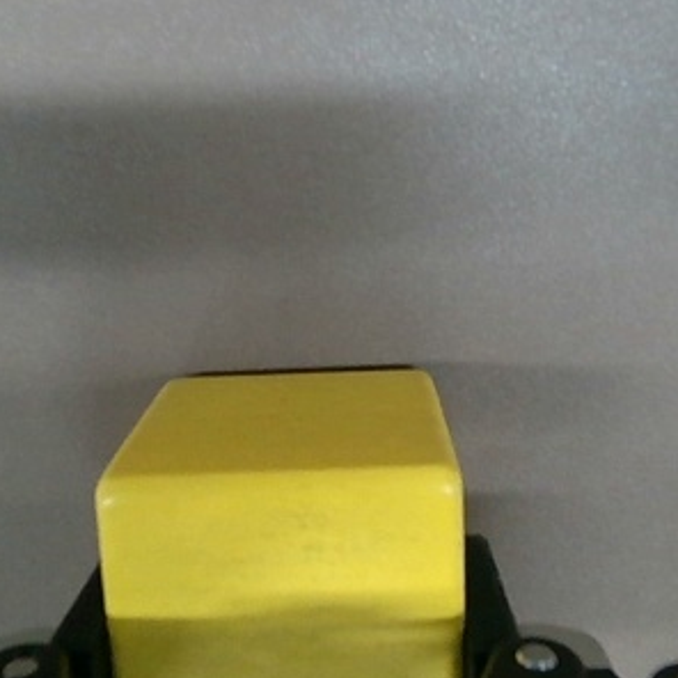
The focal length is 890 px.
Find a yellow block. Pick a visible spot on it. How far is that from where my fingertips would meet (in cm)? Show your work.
Where the fingertips would meet: pixel (300, 578), depth ≈ 16.4 cm
Yellow block: pixel (285, 509), depth ≈ 11.8 cm
Ahead = object depth − fingertip depth = 11.8 − 16.4 = -4.6 cm
Right of the fingertips ≈ 0.1 cm
Down from the fingertips ≈ -2.6 cm
Straight-line distance = √(ahead² + right² + down²) = √((-4.6)² + 0.1² + (-2.6)²) = 5.3 cm
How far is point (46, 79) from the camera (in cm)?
15.5
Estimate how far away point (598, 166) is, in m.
0.159
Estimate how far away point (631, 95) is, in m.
0.157
